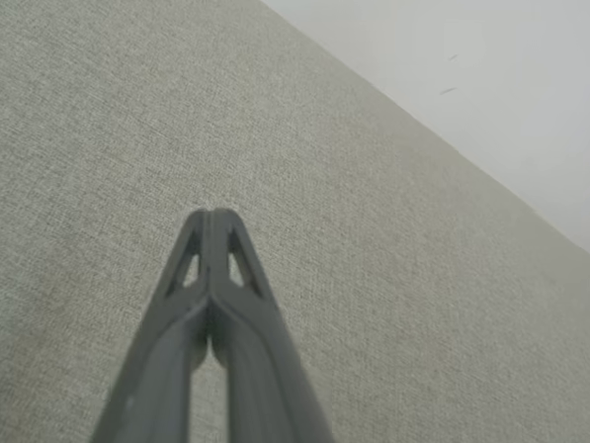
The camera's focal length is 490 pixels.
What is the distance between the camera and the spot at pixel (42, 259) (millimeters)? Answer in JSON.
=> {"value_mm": 151}
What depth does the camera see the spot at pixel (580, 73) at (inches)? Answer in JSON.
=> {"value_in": 24.9}
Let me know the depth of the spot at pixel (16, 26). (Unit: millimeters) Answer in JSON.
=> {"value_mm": 185}
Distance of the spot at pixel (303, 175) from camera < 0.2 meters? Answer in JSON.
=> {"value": false}
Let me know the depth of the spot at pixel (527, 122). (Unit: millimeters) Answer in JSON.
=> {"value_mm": 683}
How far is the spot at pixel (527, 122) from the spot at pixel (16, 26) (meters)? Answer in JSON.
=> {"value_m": 0.655}
